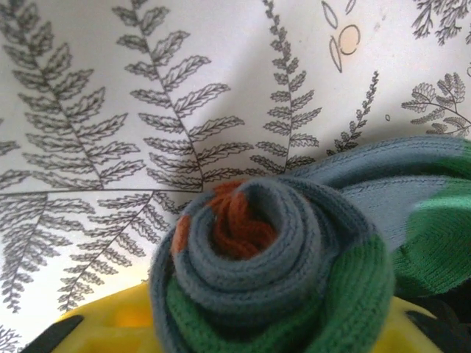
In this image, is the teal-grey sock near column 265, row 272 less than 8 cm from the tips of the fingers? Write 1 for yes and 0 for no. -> 1
